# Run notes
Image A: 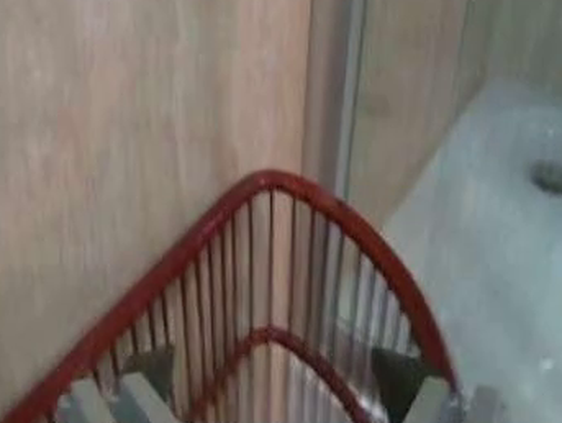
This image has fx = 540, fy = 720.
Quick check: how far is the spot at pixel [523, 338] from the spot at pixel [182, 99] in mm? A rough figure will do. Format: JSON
{"value_mm": 369}

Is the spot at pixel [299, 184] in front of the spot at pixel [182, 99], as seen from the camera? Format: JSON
{"value": false}

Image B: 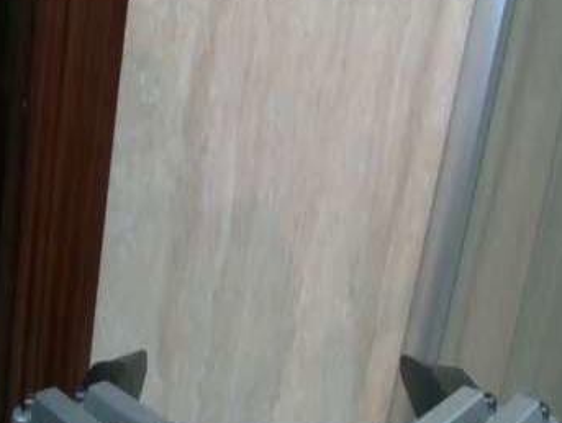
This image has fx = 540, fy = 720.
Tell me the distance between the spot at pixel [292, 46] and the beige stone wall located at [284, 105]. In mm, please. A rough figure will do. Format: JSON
{"value_mm": 45}

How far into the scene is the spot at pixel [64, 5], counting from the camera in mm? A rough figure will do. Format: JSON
{"value_mm": 377}

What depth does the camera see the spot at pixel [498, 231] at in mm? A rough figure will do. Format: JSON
{"value_mm": 791}

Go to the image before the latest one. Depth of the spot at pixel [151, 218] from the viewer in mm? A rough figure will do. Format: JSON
{"value_mm": 372}

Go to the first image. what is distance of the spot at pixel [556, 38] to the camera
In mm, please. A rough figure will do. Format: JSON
{"value_mm": 421}

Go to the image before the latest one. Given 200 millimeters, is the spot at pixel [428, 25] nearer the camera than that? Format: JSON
{"value": false}

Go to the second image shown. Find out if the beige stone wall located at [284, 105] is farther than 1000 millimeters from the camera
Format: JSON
{"value": false}

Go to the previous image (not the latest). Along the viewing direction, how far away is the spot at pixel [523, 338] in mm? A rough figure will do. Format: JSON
{"value_mm": 523}

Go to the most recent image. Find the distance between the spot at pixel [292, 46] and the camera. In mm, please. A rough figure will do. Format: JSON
{"value_mm": 535}

